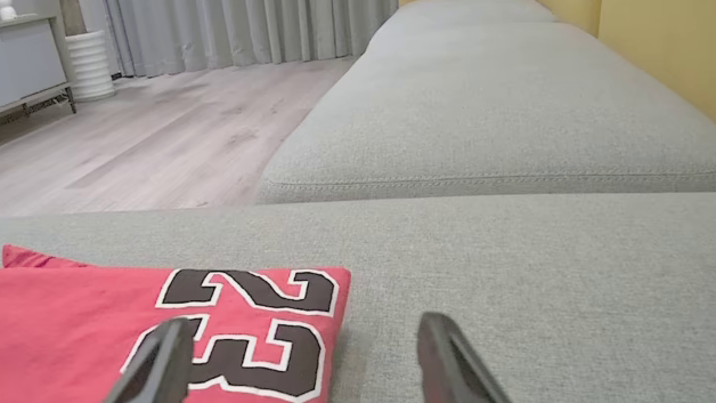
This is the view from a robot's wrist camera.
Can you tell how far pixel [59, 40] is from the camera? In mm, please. About 2932mm
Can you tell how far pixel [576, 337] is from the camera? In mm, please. About 266mm
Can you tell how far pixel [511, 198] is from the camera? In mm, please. About 465mm
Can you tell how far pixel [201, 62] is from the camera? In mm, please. About 3990mm
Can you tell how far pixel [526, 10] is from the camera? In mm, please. About 1859mm
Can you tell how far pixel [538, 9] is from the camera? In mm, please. About 1854mm
